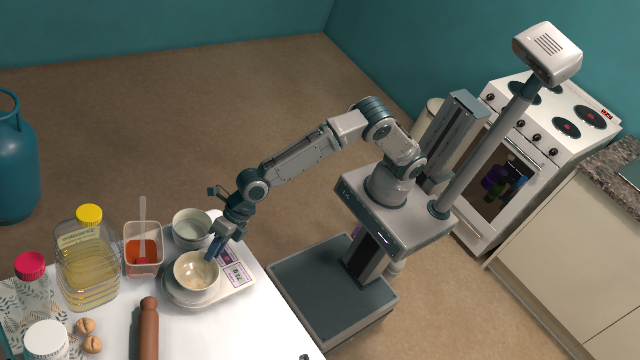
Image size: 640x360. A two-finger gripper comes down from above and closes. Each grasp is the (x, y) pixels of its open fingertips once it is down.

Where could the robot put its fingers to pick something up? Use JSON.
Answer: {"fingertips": [[122, 268], [160, 267]]}

